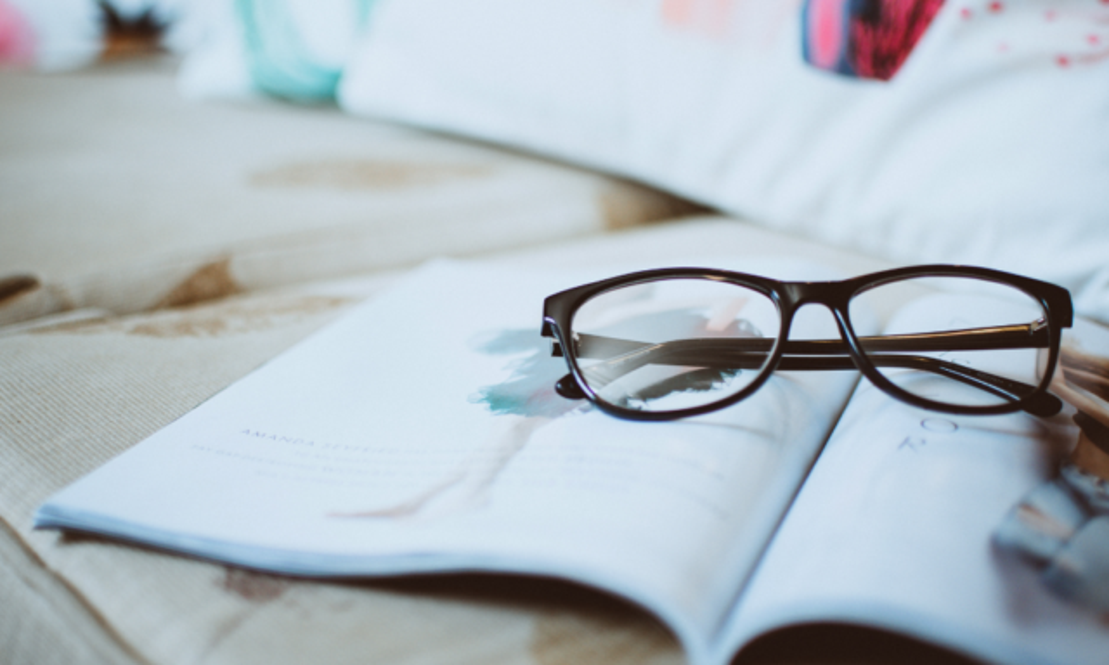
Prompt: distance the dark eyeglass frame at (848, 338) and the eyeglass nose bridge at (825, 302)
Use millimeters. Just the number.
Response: 12

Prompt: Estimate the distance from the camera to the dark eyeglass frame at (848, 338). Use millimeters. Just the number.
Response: 222

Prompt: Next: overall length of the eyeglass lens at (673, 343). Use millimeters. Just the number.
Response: 54

